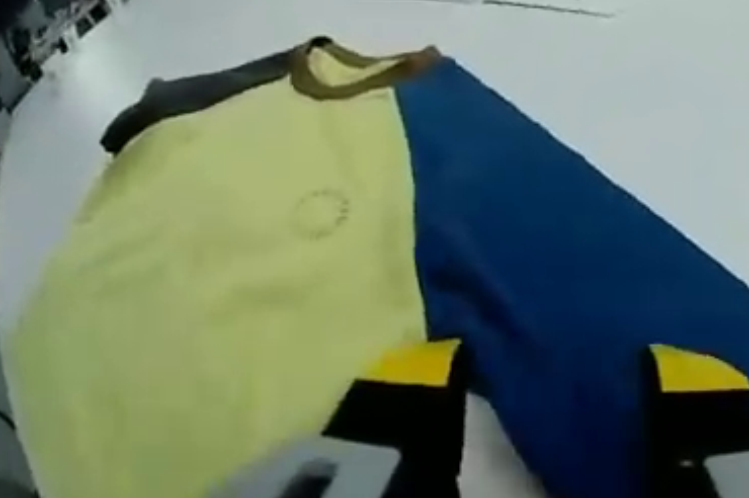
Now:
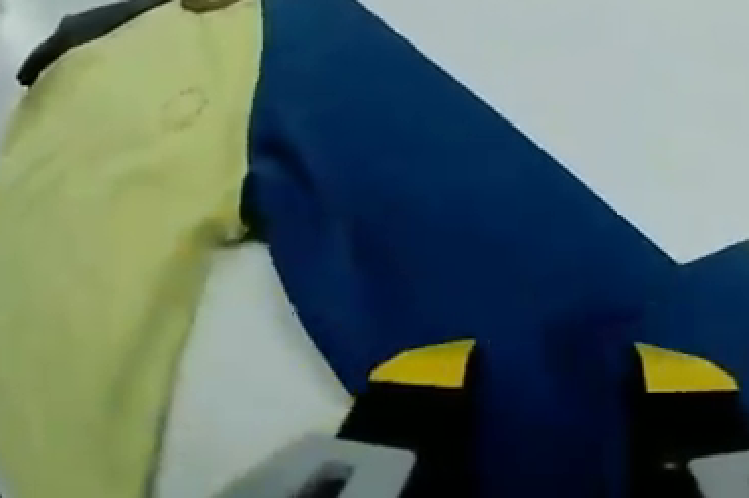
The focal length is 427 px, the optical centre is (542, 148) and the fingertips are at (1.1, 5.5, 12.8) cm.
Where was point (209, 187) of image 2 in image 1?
[372, 318]
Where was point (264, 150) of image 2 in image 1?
[441, 283]
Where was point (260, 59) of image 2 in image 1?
[410, 168]
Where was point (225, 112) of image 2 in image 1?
[374, 224]
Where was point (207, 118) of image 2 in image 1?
[351, 229]
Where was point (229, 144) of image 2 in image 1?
[388, 266]
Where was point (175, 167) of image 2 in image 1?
[318, 285]
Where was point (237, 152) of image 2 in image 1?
[404, 279]
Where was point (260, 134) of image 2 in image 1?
[431, 262]
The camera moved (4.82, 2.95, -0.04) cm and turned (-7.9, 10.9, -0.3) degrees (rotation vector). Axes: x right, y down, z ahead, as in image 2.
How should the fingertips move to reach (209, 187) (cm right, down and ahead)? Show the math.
In image 1: (372, 318)
Lens distortion: too large to triangulate
Estimated depth ~ 14.2 cm
Right of the camera ~ -14.3 cm
Down from the camera ~ 1.6 cm
Offset = (right, down, depth) - fingertips = (-14.3, 1.6, 14.2) - (1.1, 5.5, 12.8) = (-15.4, -3.9, 1.4) cm
Is that point where the fingertips would close? no
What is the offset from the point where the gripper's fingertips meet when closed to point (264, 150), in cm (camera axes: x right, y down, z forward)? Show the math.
In image 1: (441, 283)
Lens distortion: too large to triangulate
Estimated depth ~ 15.9 cm
Right of the camera ~ -12.3 cm
Down from the camera ~ 0.1 cm
Offset = (right, down, depth) - fingertips = (-12.3, 0.1, 15.9) - (1.1, 5.5, 12.8) = (-13.4, -5.4, 3.1) cm
Is that point where the fingertips would close? no
